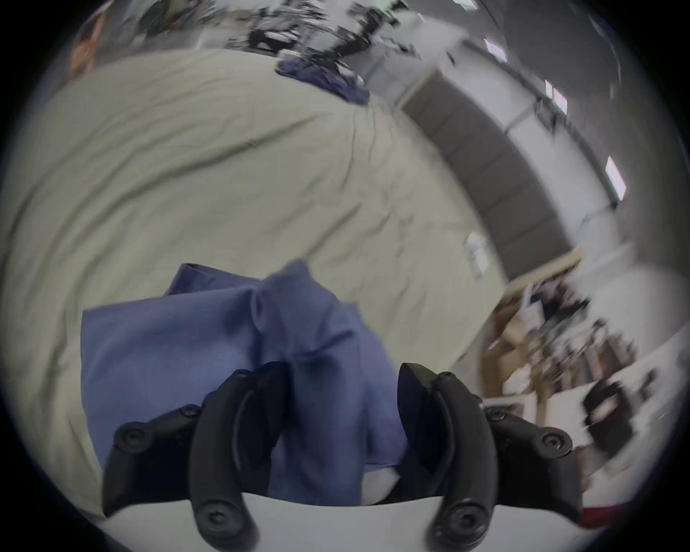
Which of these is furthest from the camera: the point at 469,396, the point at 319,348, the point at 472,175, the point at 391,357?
the point at 472,175

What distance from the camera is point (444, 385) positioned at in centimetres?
7.1

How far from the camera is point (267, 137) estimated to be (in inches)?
8.09

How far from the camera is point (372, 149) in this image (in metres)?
0.344

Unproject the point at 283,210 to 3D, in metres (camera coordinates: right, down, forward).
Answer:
(-0.060, -0.065, 0.186)

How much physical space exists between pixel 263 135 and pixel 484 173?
888 mm

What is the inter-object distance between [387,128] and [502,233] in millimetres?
626

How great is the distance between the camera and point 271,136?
210mm

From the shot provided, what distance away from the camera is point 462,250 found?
17.13 inches

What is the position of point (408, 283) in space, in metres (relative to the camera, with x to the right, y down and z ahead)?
(0.084, 0.009, 0.262)

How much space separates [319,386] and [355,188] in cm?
24.6

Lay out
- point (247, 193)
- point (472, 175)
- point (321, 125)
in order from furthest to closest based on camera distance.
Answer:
point (472, 175), point (321, 125), point (247, 193)

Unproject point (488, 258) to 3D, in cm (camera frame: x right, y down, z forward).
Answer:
(48.7, -6.1, 58.1)

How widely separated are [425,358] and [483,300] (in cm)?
31.7

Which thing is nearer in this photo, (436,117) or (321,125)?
(321,125)

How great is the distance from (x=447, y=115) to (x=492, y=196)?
459 mm

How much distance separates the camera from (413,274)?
0.905ft

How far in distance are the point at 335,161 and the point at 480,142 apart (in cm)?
83.4

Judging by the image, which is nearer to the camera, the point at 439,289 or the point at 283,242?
the point at 283,242

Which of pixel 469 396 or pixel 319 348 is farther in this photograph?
pixel 319 348

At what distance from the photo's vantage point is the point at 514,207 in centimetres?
61.2

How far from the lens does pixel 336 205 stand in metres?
0.231

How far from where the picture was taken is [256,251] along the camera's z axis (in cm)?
16.0
